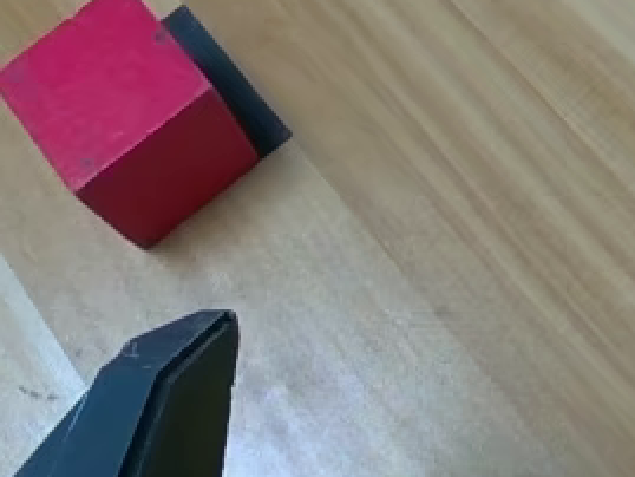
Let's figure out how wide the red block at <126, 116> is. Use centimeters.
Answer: 5.4
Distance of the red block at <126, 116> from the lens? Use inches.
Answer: 8.3
